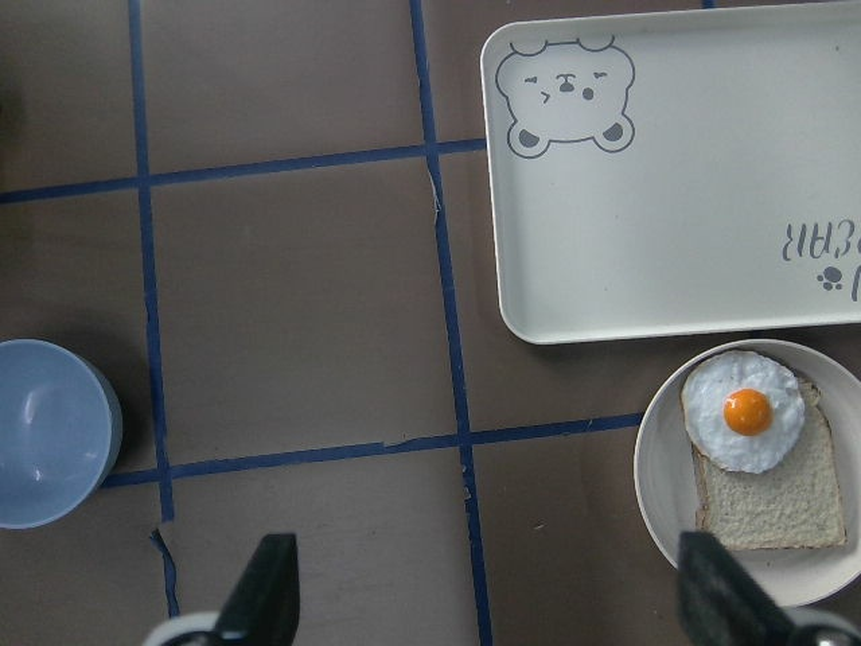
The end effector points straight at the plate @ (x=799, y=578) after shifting 10.4 in to the right and 6.5 in down.
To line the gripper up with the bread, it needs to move 10.0 in to the right.
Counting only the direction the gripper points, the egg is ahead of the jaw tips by 11.7 in.
